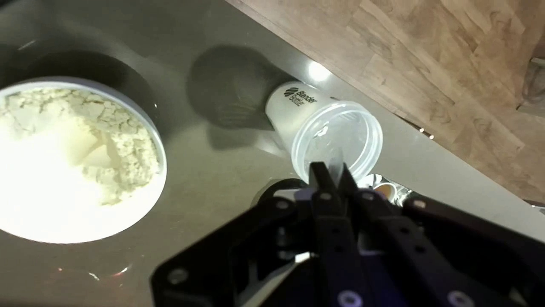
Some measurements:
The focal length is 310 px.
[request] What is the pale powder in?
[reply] The pale powder is in a white, round container.
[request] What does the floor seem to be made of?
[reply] Wood
[request] What's the camera's distance to the point at (146, 106)?
[reply] 345 millimeters
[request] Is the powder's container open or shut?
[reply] Open
